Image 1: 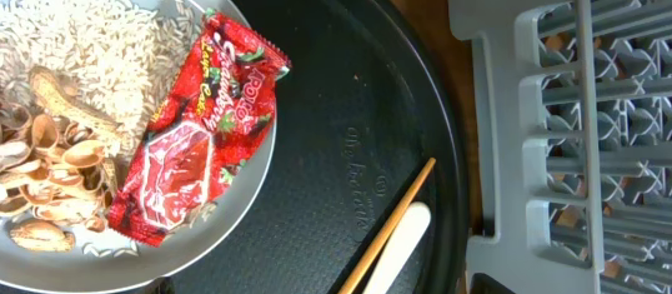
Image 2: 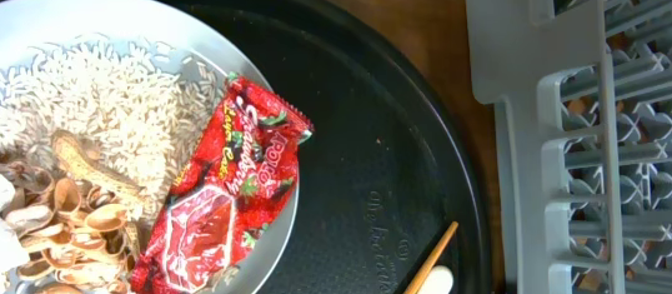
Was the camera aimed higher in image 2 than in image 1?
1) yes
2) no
1
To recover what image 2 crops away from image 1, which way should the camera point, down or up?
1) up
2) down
2
